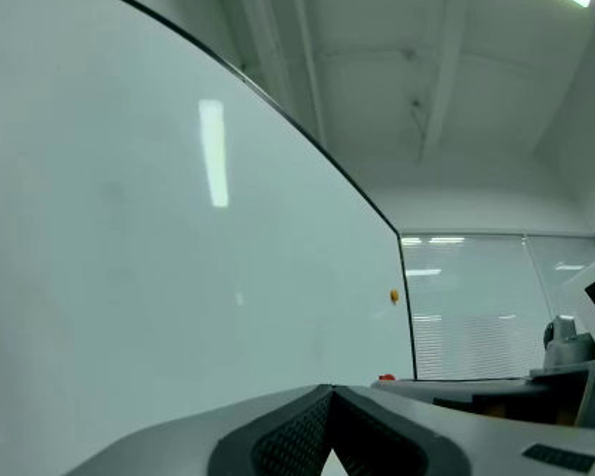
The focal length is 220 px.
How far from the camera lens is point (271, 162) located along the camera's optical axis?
0.301m

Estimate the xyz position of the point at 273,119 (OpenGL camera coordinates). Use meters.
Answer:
(-0.043, 0.195, -0.348)

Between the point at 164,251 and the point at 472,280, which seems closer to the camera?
the point at 164,251

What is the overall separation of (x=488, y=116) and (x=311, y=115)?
1.924 metres

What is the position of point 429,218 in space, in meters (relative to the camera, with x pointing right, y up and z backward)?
(1.190, 0.216, -1.775)

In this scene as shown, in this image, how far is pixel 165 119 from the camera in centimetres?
20.3

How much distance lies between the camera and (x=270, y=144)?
1.040 feet

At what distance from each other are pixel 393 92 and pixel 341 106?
538mm

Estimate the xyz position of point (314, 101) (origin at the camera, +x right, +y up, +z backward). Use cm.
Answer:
(12.6, 126.6, -189.0)

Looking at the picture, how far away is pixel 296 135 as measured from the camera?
38.4 centimetres

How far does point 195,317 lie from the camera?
0.157 meters

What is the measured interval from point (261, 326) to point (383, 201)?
2.049m

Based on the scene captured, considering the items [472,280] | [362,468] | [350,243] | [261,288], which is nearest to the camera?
[362,468]

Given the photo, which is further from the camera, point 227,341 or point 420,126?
point 420,126

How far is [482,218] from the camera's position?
1623mm

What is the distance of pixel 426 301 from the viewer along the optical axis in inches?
56.40

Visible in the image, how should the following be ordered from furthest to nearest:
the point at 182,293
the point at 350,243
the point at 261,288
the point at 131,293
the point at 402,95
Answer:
the point at 402,95
the point at 350,243
the point at 261,288
the point at 182,293
the point at 131,293

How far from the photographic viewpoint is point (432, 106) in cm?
180.5

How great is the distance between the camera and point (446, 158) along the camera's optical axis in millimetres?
2086

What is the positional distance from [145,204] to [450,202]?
2.296 metres

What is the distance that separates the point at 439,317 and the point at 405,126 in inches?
80.19

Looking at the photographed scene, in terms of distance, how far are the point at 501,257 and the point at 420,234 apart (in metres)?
0.768

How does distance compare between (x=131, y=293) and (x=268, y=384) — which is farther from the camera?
(x=268, y=384)
